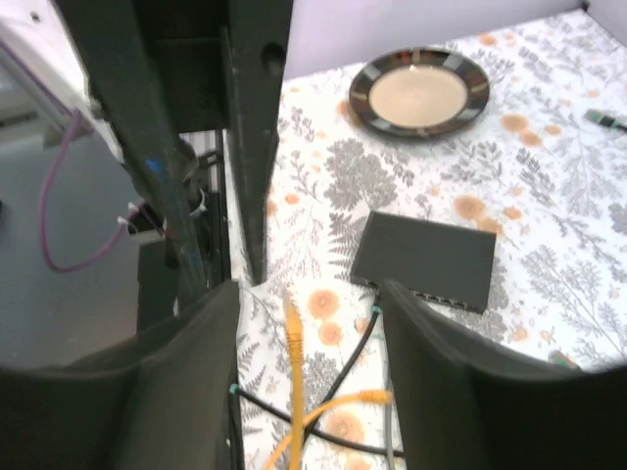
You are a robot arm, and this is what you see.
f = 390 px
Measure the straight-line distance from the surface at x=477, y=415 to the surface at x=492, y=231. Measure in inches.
19.0in
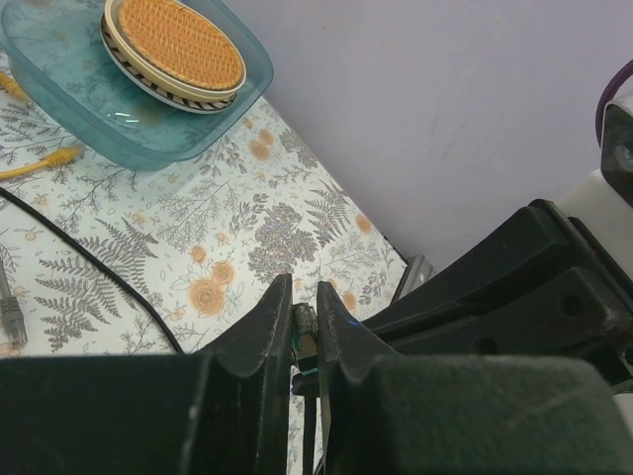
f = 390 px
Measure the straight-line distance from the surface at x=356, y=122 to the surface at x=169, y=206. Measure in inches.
15.1in
